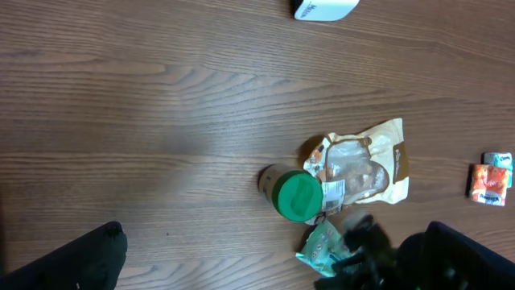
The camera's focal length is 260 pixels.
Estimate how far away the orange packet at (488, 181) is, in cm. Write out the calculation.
Physical size ≈ 7.6 cm
Edges: (486, 203), (491, 166)
Size in the image = √((491 − 486)² + (203 − 166)²) = 37 px
Distance = focal length × physical size ÷ size in the image = 260 × 7.6 ÷ 37 = 53.4 cm
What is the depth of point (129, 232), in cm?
35.9
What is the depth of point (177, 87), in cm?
36.3
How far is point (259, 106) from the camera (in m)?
0.400
